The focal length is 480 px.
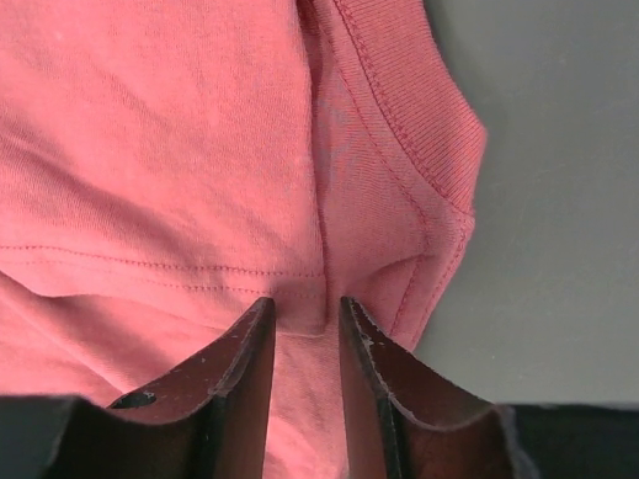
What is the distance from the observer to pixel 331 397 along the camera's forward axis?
157mm

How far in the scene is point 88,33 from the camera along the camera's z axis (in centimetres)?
13.8

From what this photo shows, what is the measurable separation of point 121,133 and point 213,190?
1.33 inches

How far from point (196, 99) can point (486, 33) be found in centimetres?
8.0

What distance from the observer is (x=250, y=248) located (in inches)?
5.77

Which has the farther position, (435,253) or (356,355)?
(435,253)

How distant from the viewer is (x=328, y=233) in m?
0.141

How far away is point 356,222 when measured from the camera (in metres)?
0.137

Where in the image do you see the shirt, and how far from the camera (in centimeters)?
[108,102], 14.4 centimeters

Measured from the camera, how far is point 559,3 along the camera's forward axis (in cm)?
11.6

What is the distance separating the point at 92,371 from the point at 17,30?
11.9 cm

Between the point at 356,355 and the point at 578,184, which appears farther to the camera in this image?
the point at 578,184

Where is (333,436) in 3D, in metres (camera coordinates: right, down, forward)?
(0.004, 0.065, 0.158)

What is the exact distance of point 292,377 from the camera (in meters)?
0.159

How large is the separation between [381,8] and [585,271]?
0.089m

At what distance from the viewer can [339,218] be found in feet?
0.454

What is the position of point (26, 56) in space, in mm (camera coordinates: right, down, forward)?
(-91, -57, 147)

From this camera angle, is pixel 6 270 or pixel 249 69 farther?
pixel 6 270
